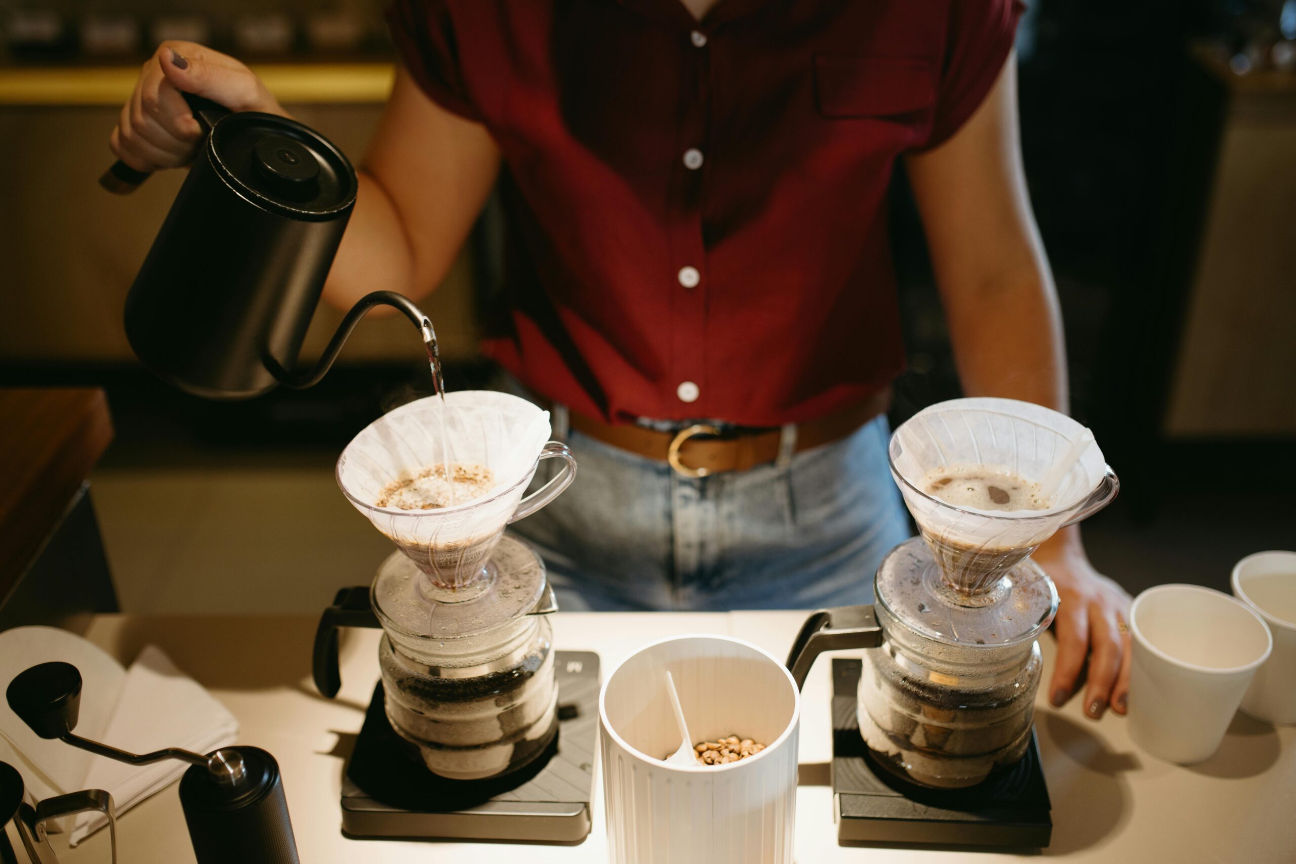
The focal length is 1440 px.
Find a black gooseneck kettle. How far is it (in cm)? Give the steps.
Pixel: (245, 259)
Edge pixels: (209, 396), (281, 117)
Apparent span = sqrt((281 - 209)^2 + (396 - 117)^2) = 288 px
Real span: about 16.1 cm
Depth = focal length * real span / apparent span = 1440 * 16.1 / 288 = 80.5 cm
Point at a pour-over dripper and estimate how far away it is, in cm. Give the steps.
Pixel: (467, 442)
Edge pixels: (358, 509), (558, 442)
Apparent span = sqrt((558 - 358)^2 + (509 - 442)^2) = 211 px
Real span: about 12.0 cm
Depth = focal length * real span / apparent span = 1440 * 12.0 / 211 = 81.9 cm
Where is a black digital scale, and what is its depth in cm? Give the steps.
Pixel: (490, 800)
Edge pixels: (342, 810), (594, 753)
Apparent span = sqrt((594 - 342)^2 + (810 - 753)^2) = 258 px
Real span: about 15.0 cm
Depth = focal length * real span / apparent span = 1440 * 15.0 / 258 = 83.7 cm
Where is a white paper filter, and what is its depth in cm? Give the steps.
Pixel: (1001, 449)
Edge pixels: (892, 460), (1104, 476)
Apparent span = sqrt((1104 - 892)^2 + (476 - 460)^2) = 213 px
Real span: about 12.1 cm
Depth = focal length * real span / apparent span = 1440 * 12.1 / 213 = 81.8 cm
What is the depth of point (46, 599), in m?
0.97
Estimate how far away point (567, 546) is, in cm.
112.8
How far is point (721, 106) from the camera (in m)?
0.99
